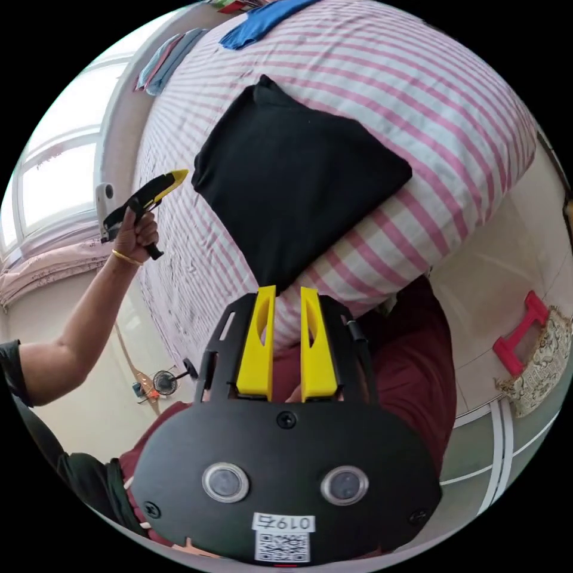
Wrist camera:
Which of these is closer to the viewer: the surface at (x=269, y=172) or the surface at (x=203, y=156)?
the surface at (x=269, y=172)
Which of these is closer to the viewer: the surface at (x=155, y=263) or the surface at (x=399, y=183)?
the surface at (x=399, y=183)
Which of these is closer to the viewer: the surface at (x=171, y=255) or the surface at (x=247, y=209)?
the surface at (x=247, y=209)
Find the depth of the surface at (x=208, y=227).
roughly 364mm
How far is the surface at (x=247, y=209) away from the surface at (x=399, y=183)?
roughly 211mm
